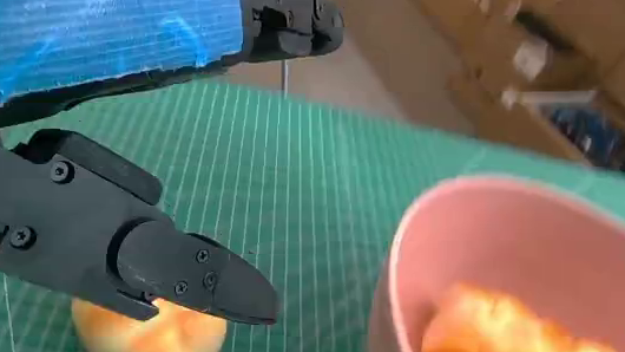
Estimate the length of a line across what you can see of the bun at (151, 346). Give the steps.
True span ~ 6.5 cm
Opposite edges: (83, 346), (221, 346)
Apparent span = 221 - 83 = 138 px
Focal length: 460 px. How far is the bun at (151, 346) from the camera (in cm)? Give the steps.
Depth = focal length * true span / apparent span = 460 * 6.5 / 138 = 21.7 cm
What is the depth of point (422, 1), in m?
2.280
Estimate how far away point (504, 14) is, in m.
1.818
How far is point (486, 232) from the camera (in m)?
0.266
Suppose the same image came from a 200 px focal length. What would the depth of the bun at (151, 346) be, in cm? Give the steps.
Depth = focal length * true span / apparent span = 200 * 6.5 / 138 = 9.4 cm
